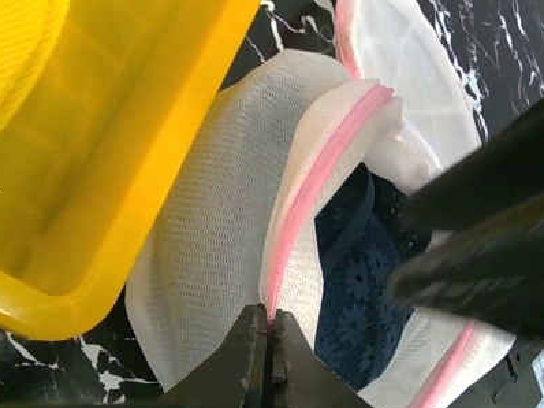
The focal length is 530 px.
the point at (444, 279) camera depth (centimetres) = 14.9
depth diff the point at (168, 77) - the point at (224, 347) (centimetres) = 9.0
farther of the point at (234, 71) and the point at (507, 306) = point at (234, 71)
camera range to the point at (89, 393) (centimetres) = 20.0
camera range to the point at (209, 180) (centimetres) = 18.7
